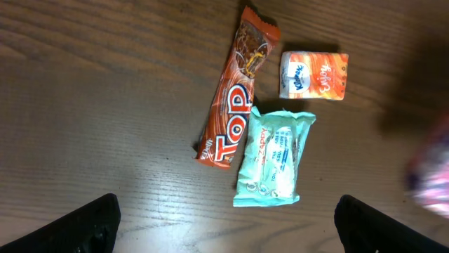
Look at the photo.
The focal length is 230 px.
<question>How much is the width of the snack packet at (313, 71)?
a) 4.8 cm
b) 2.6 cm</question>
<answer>a</answer>
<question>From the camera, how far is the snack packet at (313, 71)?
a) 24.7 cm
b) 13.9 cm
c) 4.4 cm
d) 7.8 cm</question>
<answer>a</answer>
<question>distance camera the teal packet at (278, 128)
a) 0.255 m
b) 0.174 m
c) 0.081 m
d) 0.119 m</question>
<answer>a</answer>
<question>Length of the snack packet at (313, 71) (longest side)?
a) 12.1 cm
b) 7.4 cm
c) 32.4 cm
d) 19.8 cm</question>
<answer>b</answer>
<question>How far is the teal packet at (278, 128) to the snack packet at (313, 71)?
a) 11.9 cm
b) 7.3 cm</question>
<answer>b</answer>
